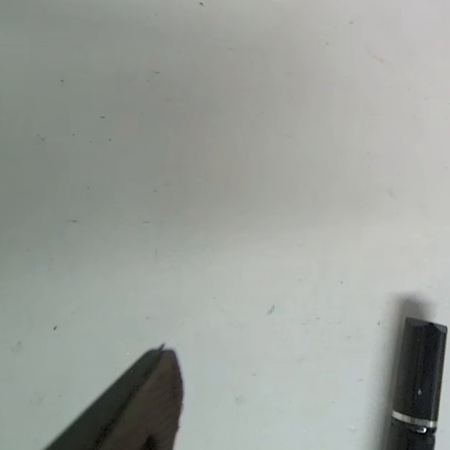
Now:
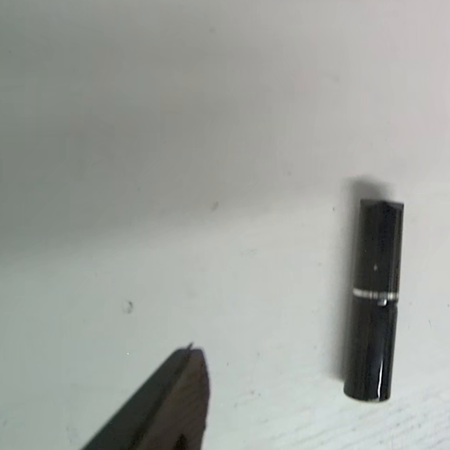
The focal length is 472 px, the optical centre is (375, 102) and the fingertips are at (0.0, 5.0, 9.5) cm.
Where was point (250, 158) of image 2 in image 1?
[307, 264]
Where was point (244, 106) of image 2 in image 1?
[306, 212]
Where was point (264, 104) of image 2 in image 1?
[325, 212]
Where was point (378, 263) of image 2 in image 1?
[421, 388]
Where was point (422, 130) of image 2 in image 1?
out of view
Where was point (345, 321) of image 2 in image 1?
[381, 445]
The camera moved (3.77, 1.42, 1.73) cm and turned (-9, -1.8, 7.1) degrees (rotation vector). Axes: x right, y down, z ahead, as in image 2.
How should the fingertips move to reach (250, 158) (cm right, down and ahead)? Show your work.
Same point in image 1: (307, 264)
Lens distortion: small
Corrected for the turn = (307, 264) rotated by (9, 1.8, -7.1) degrees = (340, 190)
Shift in x = 340 - 250 = 90 px
Pixels from centre = 340 - 375 = -35 px
Depth = (focal length * move right - pixels from centre * move ahead) / shift = (472 * 3.77 - (-35) * 1.73) / 90 = (1779.44 - (-60.55)) / 90 = 1839.99 / 90 = 20.4 cm
Right of the camera = (x - centre x) * depth / focal length = (250 - 375) * 20.4 / 472 = -5.4 cm
Down from the camera = (y - centre y) * depth / focal length = (158 - 102) * 20.4 / 472 = 2.4 cm
Offset = (right, down, depth) - fingertips = (-5.4, 2.4, 20.4) - (0.0, 5.0, 9.5) = (-5.4, -2.6, 10.9) cm
Is that point where the fingertips would close? no
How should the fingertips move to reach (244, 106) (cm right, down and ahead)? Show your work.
Same point in image 1: (306, 212)
Lens distortion: small
Corrected for the turn = (306, 212) rotated by (9, 1.8, -7.1) degrees = (332, 142)
Shift in x = 332 - 244 = 88 px
Pixels from centre = 332 - 375 = -43 px
Depth = (focal length * move right - pixels from centre * move ahead) / shift = (472 * 3.77 - (-43) * 1.73) / 88 = (1779.44 - (-74.39)) / 88 = 1853.83 / 88 = 21.1 cm
Right of the camera = (x - centre x) * depth / focal length = (244 - 375) * 21.1 / 472 = -5.9 cm
Down from the camera = (y - centre y) * depth / focal length = (106 - 102) * 21.1 / 472 = 0.2 cm
Offset = (right, down, depth) - fingertips = (-5.9, 0.2, 21.1) - (0.0, 5.0, 9.5) = (-5.9, -4.8, 11.6) cm
Is that point where the fingertips would close? no
